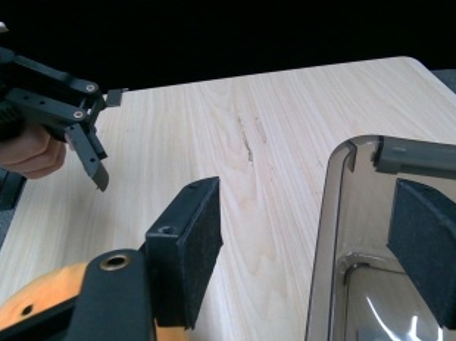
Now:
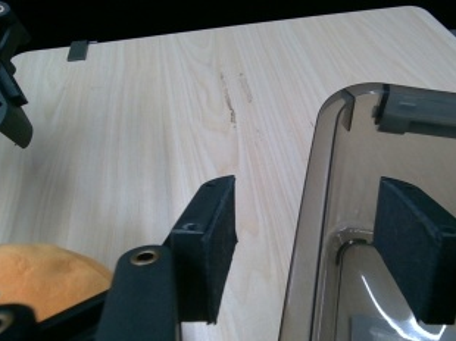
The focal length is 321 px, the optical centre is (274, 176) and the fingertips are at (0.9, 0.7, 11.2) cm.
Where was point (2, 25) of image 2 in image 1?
[90, 98]
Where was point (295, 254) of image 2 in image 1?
[315, 269]
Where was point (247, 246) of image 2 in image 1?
[267, 269]
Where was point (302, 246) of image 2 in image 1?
[320, 259]
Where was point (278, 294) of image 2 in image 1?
[294, 310]
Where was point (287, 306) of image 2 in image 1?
[310, 317]
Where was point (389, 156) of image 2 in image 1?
[386, 191]
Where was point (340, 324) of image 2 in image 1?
[348, 335]
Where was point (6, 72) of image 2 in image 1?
[93, 134]
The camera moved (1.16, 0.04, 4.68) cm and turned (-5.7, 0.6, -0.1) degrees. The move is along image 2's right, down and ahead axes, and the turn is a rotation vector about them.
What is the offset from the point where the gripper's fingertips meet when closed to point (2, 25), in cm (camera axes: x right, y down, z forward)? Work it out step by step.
Same point in image 1: (90, 98)
Lens distortion: small
Without the rotation = (90, 98) rotated by (5.7, -0.6, 0.1) degrees = (80, 62)
Shift in x = 80 - 2 = 78 px
Pixels from centre = 80 - 274 = -194 px
Depth = (focal length * move right - pixels from centre * move ahead) / shift = (321 * 1.16 - (-194) * 4.68) / 78 = (372.36 - (-907.92)) / 78 = 1280.28 / 78 = 16.4 cm
Right of the camera ~ -14.1 cm
Down from the camera ~ -7.8 cm
From the fingertips = (right, down, depth) - fingertips = (-14.1, -7.8, 16.4) - (0.9, 0.7, 11.2) = (-15.0, -8.5, 5.2) cm
Between the fingers? no
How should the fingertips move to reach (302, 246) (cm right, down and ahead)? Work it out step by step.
Same point in image 1: (320, 259)
Lens distortion: small
Without the rotation = (320, 259) rotated by (5.7, -0.6, 0.1) degrees = (316, 226)
Shift in y = 226 - 246 = -20 px
Pixels from centre = 226 - 176 = 50 px
Depth = (focal length * move down - pixels from centre * move ahead) / shift = (321 * 0.04 - 50 * 4.68) / (-20) = (12.84 - 234) / (-20) = -221.16 / (-20) = 11.1 cm
Right of the camera = (x - centre x) * depth / focal length = (302 - 274) * 11.1 / 321 = 1.0 cm
Down from the camera = (y - centre y) * depth / focal length = (246 - 176) * 11.1 / 321 = 2.4 cm
From the fingertips = (right, down, depth) - fingertips = (1.0, 2.4, 11.1) - (0.9, 0.7, 11.2) = (0.1, 1.7, -0.1) cm
Between the fingers? maybe
